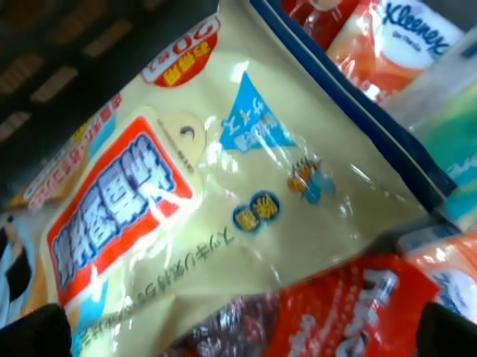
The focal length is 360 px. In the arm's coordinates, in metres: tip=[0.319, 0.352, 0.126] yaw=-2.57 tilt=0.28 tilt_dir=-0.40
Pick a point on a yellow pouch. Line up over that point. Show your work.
Yellow pouch: at (221, 196)
Where the gripper would land: (257, 266)
Error right in the image ~ -0.013 m
Error up in the image ~ 0.025 m
Image right, in the arm's axes = (cos(yaw), sin(yaw)) = (cos(-2.57), sin(-2.57)) = (-0.841, -0.541)
Image up, in the arm's axes = (-sin(yaw), cos(yaw)) = (0.541, -0.841)
Move = error right * image right + error up * image up = -0.013 * (-0.841, -0.541) + 0.025 * (0.541, -0.841) = (0.024, -0.014) m
New position = tip + move = (0.319, 0.352) + (0.024, -0.014) = (0.343, 0.338) m
Length of the move = sqrt(0.024**2 + (-0.014)**2) = 0.028 m
Lined up before moving (within 0.02 m)? 0.028 >= 0.02, so no
